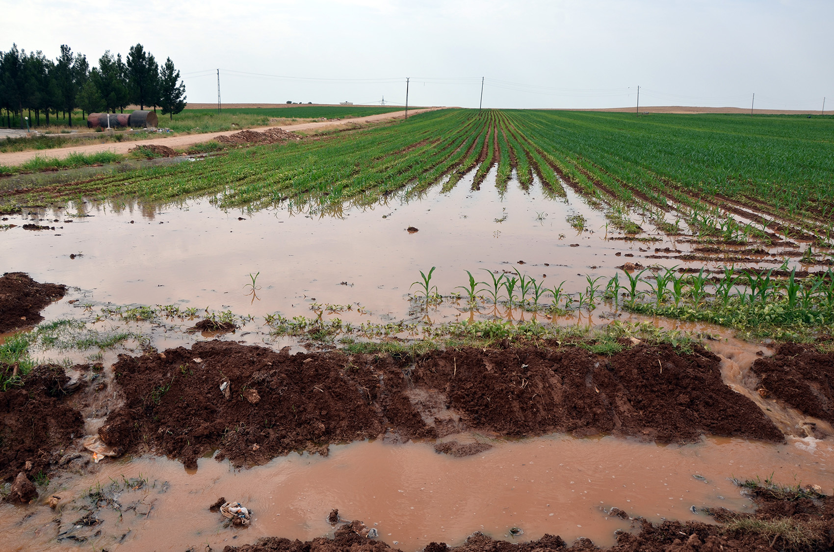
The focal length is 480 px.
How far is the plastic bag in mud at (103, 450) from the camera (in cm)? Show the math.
Endpoints: (83, 440), (119, 453)
Physical size ~ 31.9 cm
Apparent size = sqrt((119 - 83)**2 + (453 - 440)**2) = 38 px
Distance from the camera = focal length * physical size / apparent size = 480 * 31.9 / 38 = 402.9 cm
